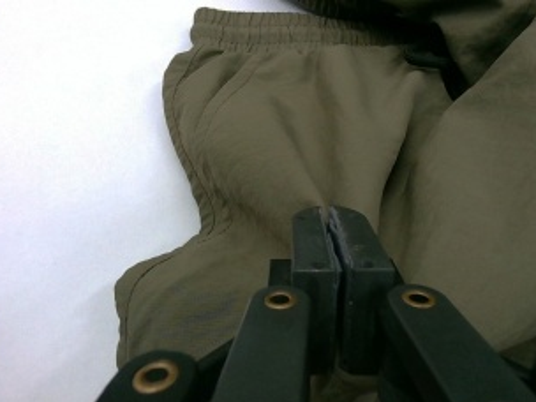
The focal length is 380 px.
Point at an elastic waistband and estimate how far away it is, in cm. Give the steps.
Position in the image: (240, 30)
Edges: (193, 27), (400, 39)
Size in pixels = √((400 - 193)² + (39 - 27)²) = 207 px
True size ≈ 13.8 cm
Distance from the camera = focal length · true size / size in pixels = 380 · 13.8 / 207 = 25.3 cm
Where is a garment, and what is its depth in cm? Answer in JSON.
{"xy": [503, 180], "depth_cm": 15.4}
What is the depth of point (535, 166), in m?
0.155
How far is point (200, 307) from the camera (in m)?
0.148
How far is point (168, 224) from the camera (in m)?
0.186
